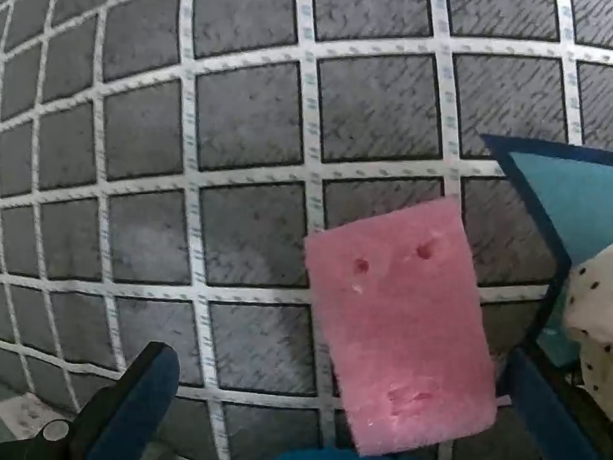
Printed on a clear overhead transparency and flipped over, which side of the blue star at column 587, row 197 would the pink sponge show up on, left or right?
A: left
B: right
B

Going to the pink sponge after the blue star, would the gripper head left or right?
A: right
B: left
B

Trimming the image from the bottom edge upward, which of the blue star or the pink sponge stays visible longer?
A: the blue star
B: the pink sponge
A

